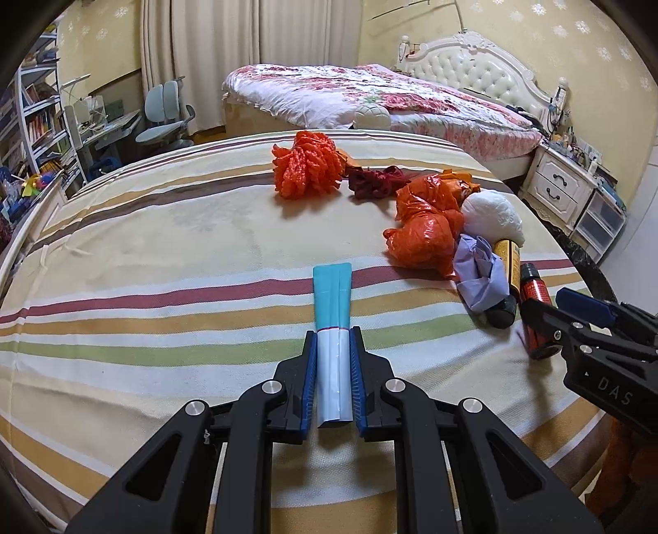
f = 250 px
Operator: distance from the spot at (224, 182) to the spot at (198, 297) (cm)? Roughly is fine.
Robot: 15
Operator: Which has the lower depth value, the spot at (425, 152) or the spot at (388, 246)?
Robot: spot at (388, 246)
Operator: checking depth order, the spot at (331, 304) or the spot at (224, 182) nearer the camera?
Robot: spot at (331, 304)
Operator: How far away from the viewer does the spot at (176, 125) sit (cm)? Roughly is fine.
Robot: 151
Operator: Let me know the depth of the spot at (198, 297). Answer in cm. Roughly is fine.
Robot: 14
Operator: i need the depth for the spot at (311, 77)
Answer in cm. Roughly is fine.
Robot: 99
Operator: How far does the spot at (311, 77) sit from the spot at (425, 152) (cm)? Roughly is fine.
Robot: 111
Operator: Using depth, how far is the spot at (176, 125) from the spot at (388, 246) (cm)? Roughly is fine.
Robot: 226
